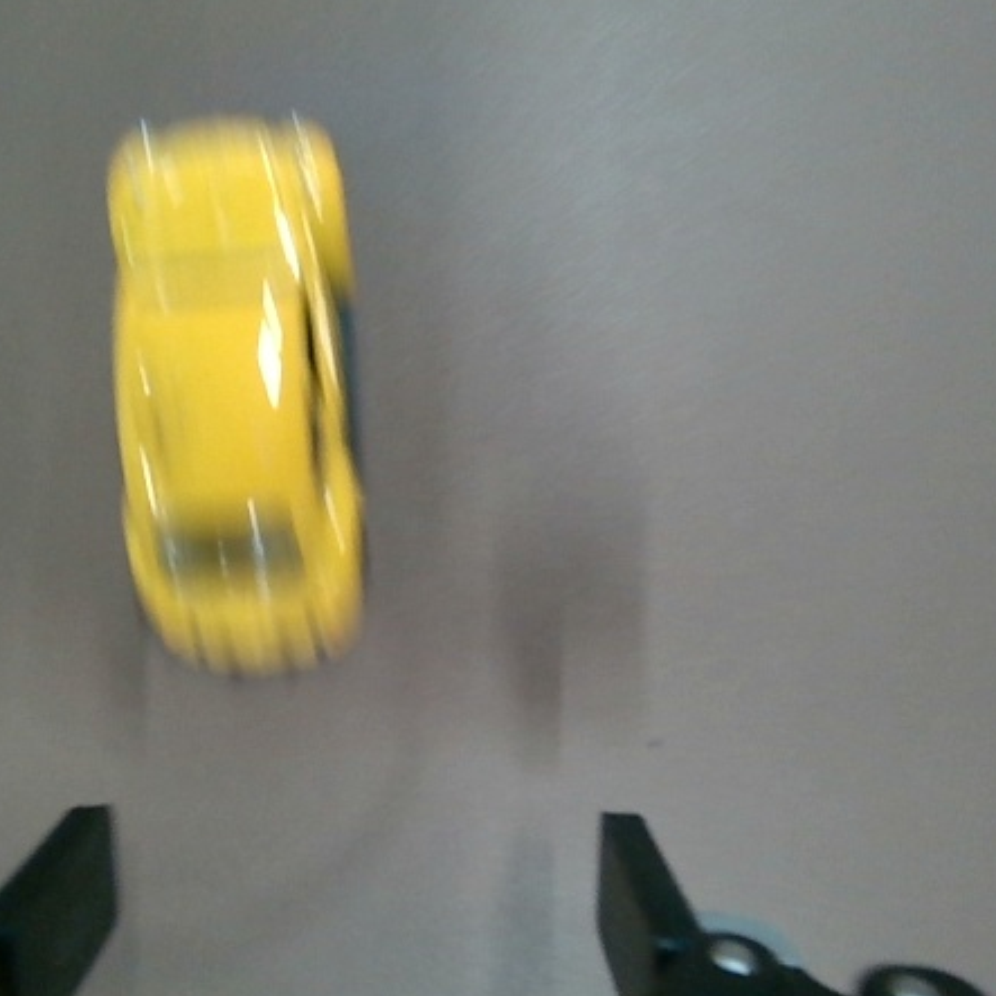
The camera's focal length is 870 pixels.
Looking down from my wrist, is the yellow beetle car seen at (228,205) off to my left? Yes.
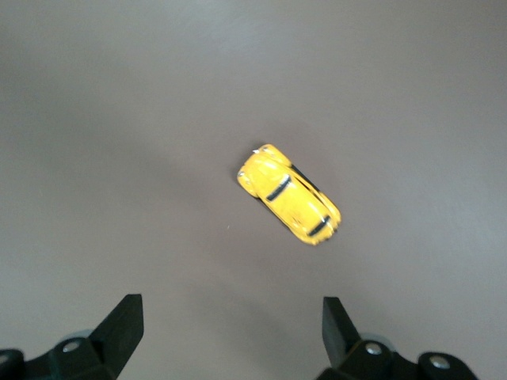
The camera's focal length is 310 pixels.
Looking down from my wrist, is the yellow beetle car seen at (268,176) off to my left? No.
